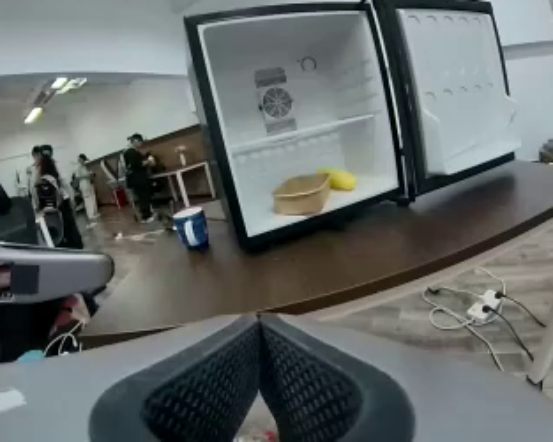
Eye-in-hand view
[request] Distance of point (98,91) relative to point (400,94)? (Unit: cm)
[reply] About 499 cm.
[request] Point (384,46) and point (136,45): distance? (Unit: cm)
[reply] About 363 cm.
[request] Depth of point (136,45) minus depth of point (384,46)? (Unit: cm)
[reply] About 227 cm.
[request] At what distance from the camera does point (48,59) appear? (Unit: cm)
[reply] About 195 cm.
